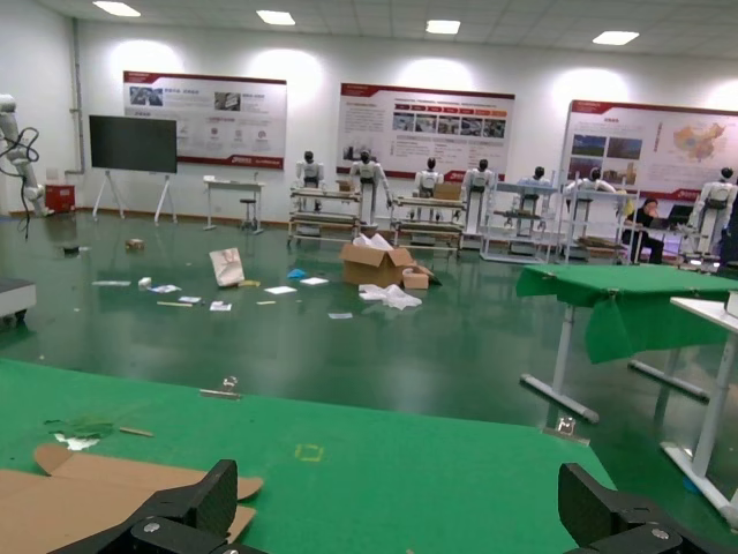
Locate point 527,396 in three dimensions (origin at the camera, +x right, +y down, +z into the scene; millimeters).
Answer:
(876, 654, 2529)

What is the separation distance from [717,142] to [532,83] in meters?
2.60

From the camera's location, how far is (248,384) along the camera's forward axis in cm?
252.3

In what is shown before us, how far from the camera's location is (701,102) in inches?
235.02

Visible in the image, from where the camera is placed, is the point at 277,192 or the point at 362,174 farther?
the point at 277,192

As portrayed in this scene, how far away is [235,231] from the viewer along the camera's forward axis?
6.96 metres

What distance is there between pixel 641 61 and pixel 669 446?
581.5 centimetres

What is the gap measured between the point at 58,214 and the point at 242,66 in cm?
390.0

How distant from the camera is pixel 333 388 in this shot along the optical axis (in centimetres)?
254.9

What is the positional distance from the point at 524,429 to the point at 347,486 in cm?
32.3

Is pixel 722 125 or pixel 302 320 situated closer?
pixel 302 320

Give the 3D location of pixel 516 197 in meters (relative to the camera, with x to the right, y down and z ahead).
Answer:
(1.973, -1.119, 6.161)

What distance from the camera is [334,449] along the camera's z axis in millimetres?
672

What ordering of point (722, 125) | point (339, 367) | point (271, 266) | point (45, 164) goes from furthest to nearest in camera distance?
point (45, 164), point (722, 125), point (271, 266), point (339, 367)

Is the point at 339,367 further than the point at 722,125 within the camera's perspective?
No

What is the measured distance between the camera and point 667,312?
1.81 m

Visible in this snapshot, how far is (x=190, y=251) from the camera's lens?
5.48 metres

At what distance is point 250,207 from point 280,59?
2233 mm

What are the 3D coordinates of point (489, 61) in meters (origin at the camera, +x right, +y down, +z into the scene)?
(1.618, -2.990, 6.154)

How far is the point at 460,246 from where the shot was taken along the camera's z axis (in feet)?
20.59

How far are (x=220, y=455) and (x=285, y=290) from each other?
362.5cm

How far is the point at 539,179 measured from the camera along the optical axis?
20.610 feet

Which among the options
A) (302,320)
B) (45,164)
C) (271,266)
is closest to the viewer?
(302,320)
